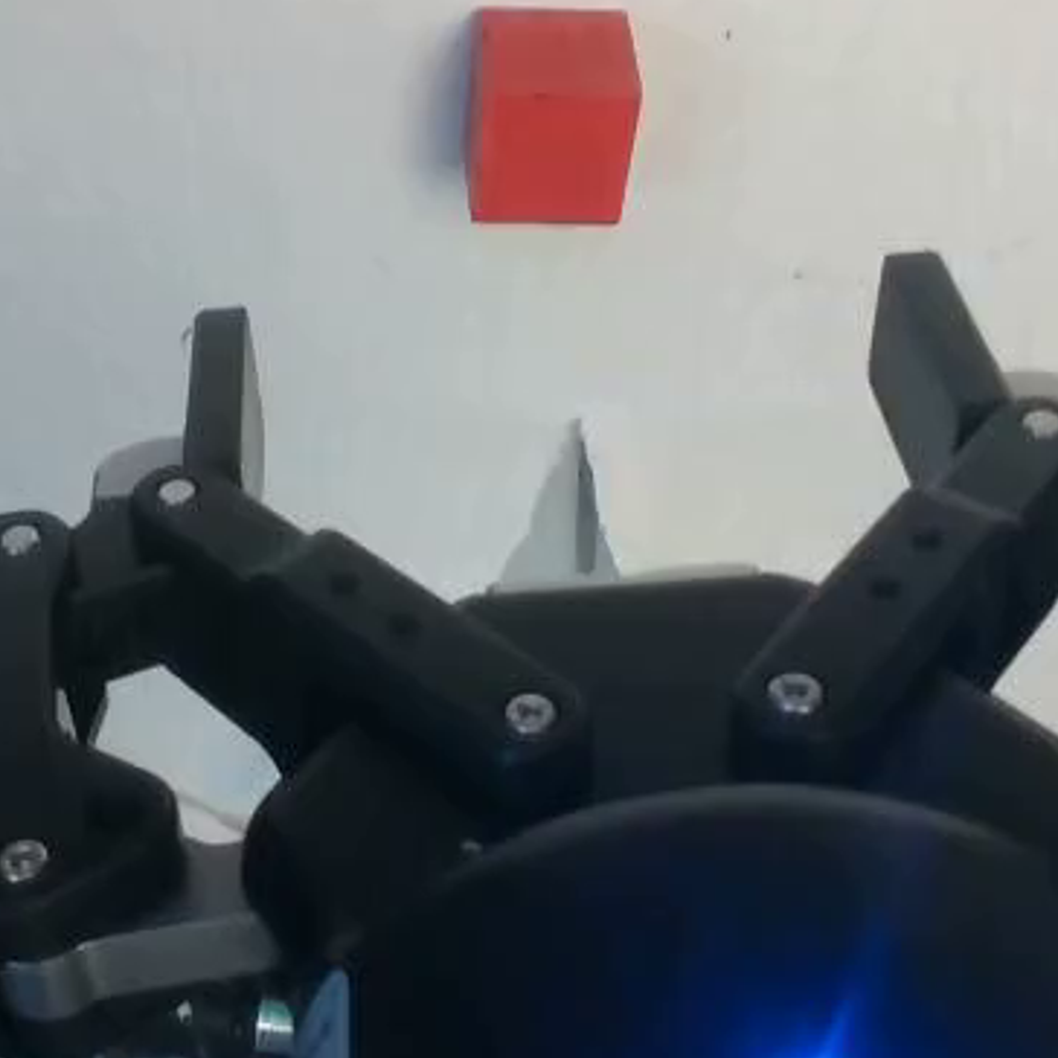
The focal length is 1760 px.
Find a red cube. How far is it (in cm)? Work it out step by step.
Position in the image: (553, 114)
Opposite edges: (550, 221), (556, 9)
Size in pixels = sqrt((556 - 550)^2 + (221 - 9)^2) = 212 px
Real size ≈ 6.7 cm
Distance from the camera = focal length * real size / size in pixels = 1760 * 6.7 / 212 = 55.6 cm
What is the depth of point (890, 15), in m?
0.576
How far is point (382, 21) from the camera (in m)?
0.576
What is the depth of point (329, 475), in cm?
72.0
